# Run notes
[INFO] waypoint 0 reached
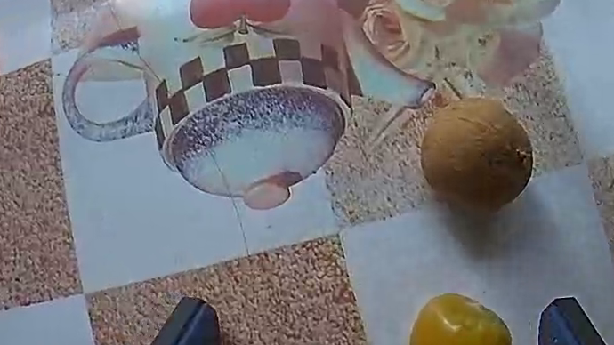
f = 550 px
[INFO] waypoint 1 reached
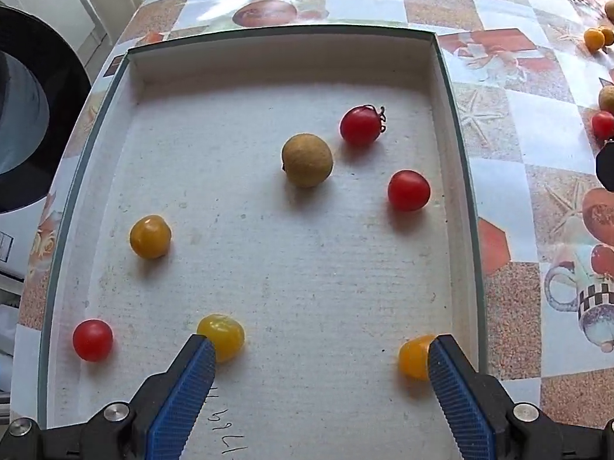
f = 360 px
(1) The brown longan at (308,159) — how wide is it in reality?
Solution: ~2.6 cm.
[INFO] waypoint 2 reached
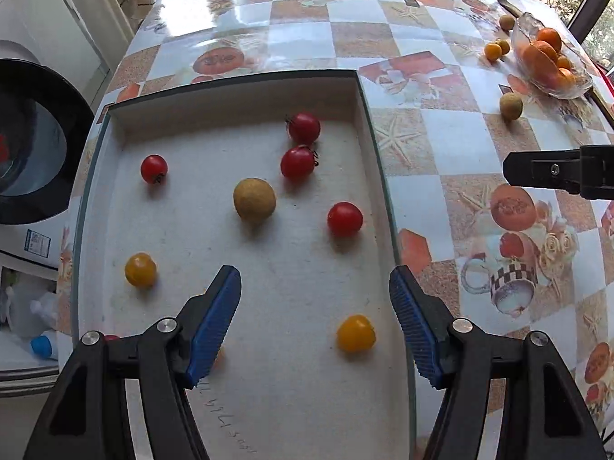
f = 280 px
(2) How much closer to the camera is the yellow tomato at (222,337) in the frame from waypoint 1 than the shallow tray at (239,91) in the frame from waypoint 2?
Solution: 4.7 cm.
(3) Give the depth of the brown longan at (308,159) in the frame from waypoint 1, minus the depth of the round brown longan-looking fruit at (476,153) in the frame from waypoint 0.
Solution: 6.0 cm.
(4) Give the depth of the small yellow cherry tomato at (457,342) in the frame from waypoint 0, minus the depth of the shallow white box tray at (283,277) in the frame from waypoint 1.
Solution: -6.9 cm.
